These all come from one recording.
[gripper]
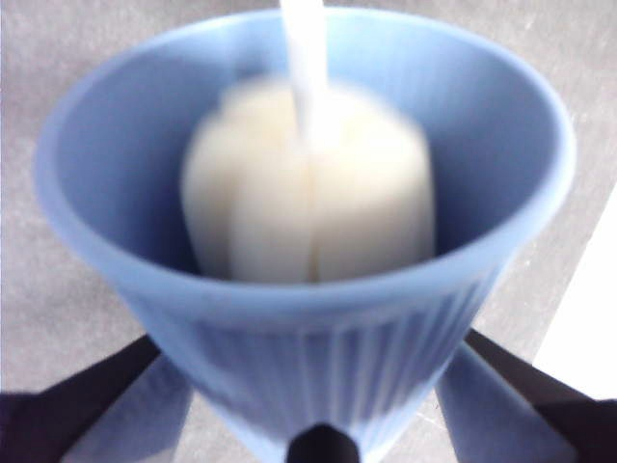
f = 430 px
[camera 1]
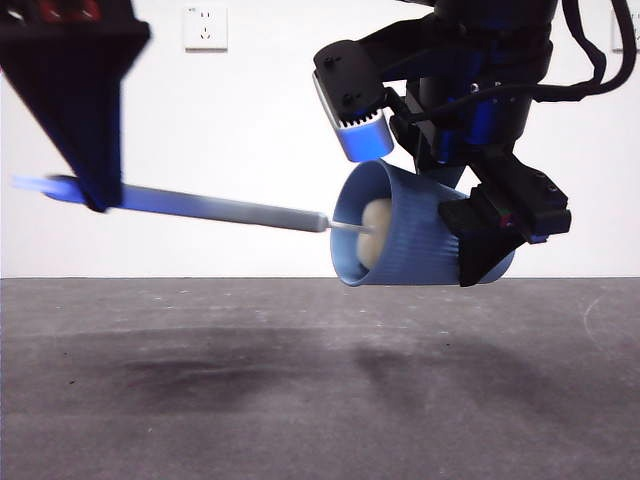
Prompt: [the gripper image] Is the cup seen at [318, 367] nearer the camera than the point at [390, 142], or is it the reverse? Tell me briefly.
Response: The cup seen at [318, 367], I think.

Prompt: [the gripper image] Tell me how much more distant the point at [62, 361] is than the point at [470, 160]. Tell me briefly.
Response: That's about 3.5 inches.

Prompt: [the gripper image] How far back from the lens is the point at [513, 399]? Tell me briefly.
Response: The point at [513, 399] sits about 2.8 inches away.

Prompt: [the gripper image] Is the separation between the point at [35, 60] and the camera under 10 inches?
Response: Yes.

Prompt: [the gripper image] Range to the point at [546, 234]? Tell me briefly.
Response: The depth is 20.1 inches.

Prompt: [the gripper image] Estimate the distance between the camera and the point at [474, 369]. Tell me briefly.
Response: Estimated at 3.5 inches.

